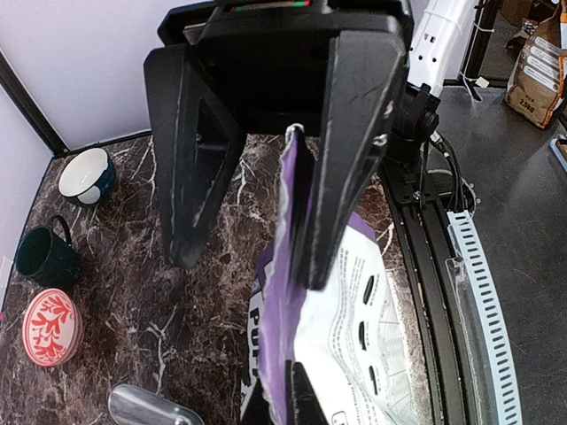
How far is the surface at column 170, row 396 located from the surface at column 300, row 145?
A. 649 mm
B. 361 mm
B.
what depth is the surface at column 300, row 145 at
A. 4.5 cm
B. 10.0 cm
B.
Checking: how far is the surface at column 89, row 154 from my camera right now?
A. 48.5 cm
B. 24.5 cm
A.
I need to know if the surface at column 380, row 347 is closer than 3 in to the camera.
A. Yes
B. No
B.
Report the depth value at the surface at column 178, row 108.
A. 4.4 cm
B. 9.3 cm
B.
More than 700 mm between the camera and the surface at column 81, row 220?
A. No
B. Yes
A.
